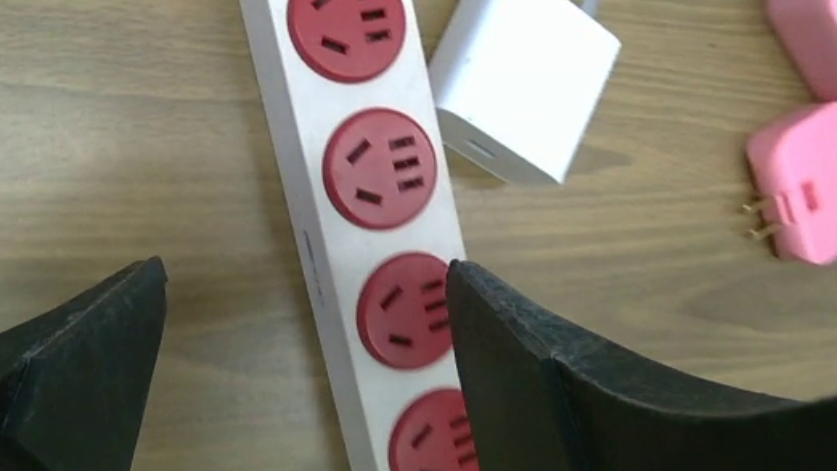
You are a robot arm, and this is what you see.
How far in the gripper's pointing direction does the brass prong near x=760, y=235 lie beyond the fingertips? That'd be 8.2 centimetres.
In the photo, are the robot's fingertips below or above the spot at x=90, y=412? In the photo, the robot's fingertips are above the spot at x=90, y=412.
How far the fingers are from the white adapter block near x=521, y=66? roughly 10.6 centimetres
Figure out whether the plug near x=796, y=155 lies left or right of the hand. The plug near x=796, y=155? right.
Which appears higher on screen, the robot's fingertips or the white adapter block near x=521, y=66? The white adapter block near x=521, y=66 is higher in the image.
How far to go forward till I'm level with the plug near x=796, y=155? Roughly 10.3 centimetres.
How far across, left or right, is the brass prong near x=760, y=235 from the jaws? 19.8 centimetres to the right or so.
